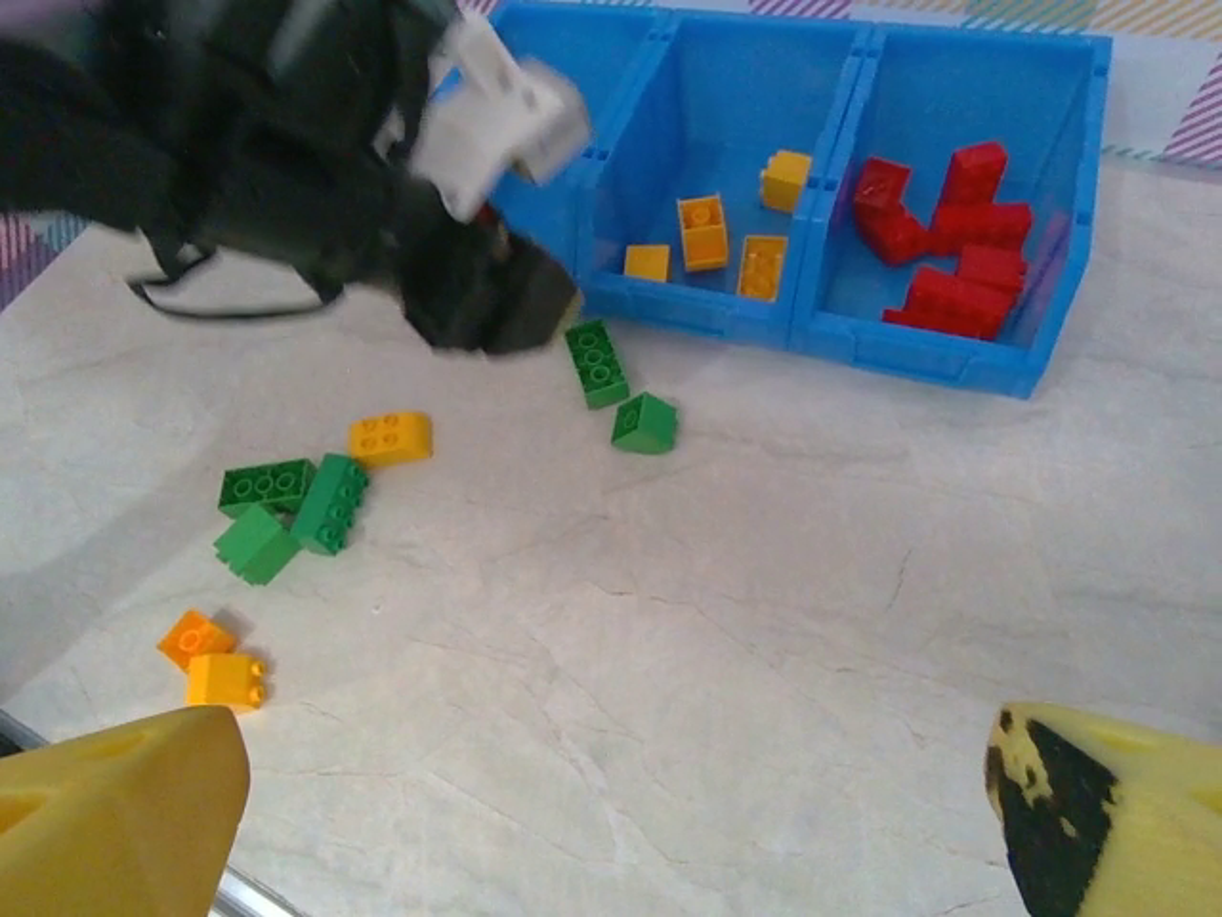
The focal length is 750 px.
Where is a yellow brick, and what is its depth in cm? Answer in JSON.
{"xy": [392, 436], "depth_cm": 53.2}
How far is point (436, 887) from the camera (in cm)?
40.3
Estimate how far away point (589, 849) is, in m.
0.40
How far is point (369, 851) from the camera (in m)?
0.42
